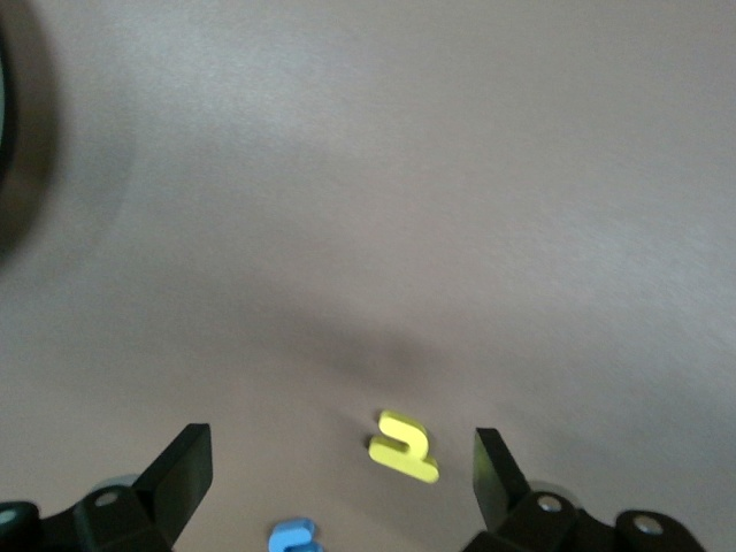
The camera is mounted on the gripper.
Going straight from the brown table at pixel x=437, y=194 to the spot at x=380, y=416 covers 0.11 metres.
The distance from the spot at x=352, y=261 to the spot at x=512, y=369 is 0.09 metres.
Going straight from the spot at x=146, y=400 to the spot at x=70, y=200 covers 0.11 metres.
From where the picture was taken, the brown table at pixel x=437, y=194 is about 0.20 metres away.
As the crow flies, the spot at x=680, y=513 to the spot at x=628, y=212 is 0.14 metres.
The spot at x=352, y=261 appears at a camera distance of 0.21 metres.
From the camera's viewpoint, the closer of the spot at x=628, y=212 and the spot at x=70, y=200 is the spot at x=628, y=212.
The photo places the spot at x=680, y=513 at a depth of 0.20 metres.
